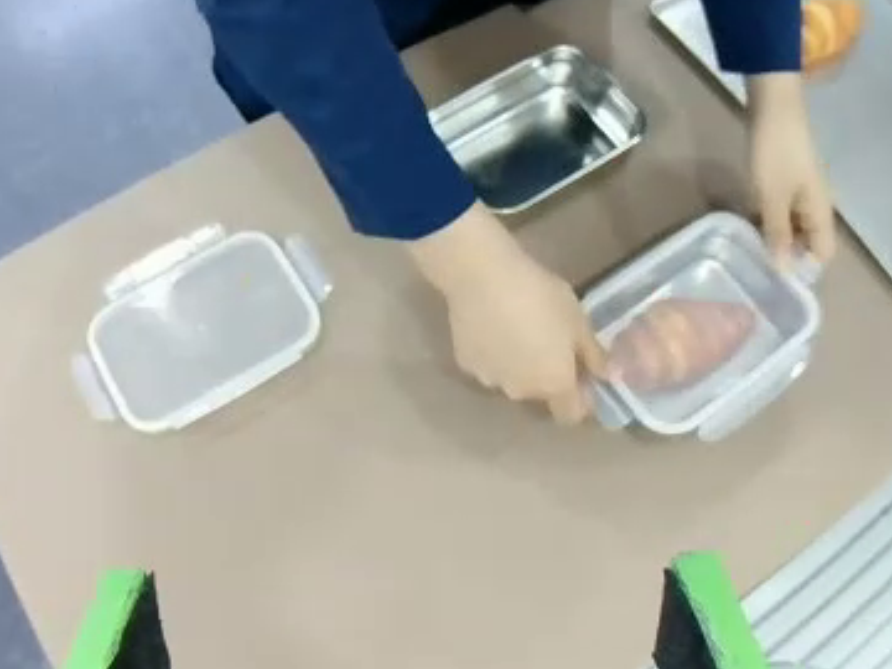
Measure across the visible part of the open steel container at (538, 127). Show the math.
Physical span ~ 11.9 cm
Edges: (509, 70), (573, 181)
Apparent span = sqrt((573 - 509)**2 + (181 - 70)**2) = 128 px
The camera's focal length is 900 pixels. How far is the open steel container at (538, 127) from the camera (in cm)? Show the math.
Depth = focal length * physical span / apparent span = 900 * 11.9 / 128 = 83.7 cm
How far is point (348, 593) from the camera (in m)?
0.669
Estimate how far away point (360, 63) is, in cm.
56.9
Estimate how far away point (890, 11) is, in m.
0.908
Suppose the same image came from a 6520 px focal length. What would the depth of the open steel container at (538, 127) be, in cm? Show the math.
Depth = focal length * physical span / apparent span = 6520 * 11.9 / 128 = 606.2 cm
